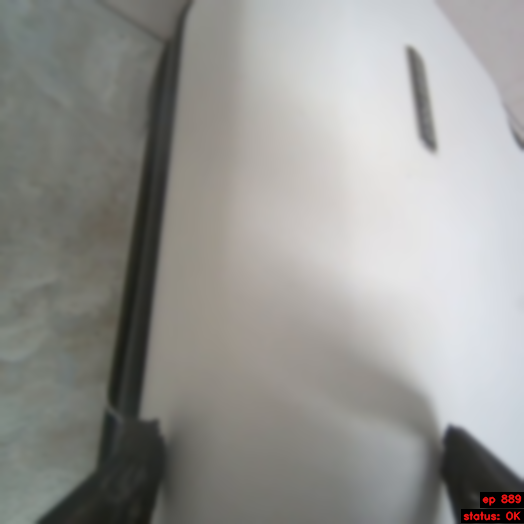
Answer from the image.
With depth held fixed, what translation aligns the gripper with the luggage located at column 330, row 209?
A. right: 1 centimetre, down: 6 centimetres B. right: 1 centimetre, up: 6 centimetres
B
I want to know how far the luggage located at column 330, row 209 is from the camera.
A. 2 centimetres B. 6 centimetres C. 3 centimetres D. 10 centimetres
D
